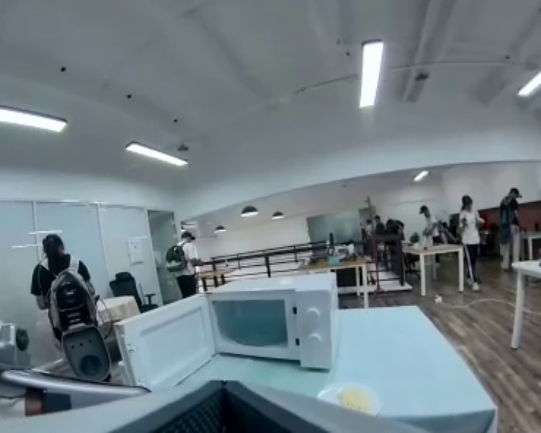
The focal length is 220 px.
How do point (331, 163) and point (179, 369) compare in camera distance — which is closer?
point (179, 369)

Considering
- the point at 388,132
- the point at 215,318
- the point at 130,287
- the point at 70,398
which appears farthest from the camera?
the point at 388,132

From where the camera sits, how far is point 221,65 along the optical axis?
2.79m

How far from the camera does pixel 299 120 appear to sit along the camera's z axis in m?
4.28

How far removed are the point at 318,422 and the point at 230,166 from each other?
475.9 cm

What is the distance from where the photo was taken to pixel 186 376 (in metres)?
0.54

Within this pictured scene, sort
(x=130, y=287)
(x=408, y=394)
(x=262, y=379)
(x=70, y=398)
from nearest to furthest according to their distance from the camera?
(x=70, y=398) < (x=408, y=394) < (x=262, y=379) < (x=130, y=287)

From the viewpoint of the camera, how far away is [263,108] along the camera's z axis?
394.2 cm

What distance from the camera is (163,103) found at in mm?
3079

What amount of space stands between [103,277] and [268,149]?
375.9cm

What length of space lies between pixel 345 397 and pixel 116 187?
172.45 inches

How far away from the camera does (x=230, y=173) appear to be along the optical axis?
15.094 feet

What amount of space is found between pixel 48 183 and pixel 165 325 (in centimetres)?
352.2

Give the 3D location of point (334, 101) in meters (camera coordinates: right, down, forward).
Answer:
(1.160, -2.055, 3.933)

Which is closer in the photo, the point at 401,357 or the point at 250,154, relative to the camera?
the point at 401,357

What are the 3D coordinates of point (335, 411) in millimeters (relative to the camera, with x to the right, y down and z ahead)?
(27, 66, 59)

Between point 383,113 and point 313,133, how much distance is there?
1.33 metres

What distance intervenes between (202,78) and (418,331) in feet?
11.64

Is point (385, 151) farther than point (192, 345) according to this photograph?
Yes

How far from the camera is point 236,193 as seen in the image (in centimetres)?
455.0

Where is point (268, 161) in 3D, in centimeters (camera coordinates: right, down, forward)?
(-2.9, -106.8, 440.3)

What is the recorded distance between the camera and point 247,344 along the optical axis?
2.205ft

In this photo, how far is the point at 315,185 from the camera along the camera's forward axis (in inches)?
165.48
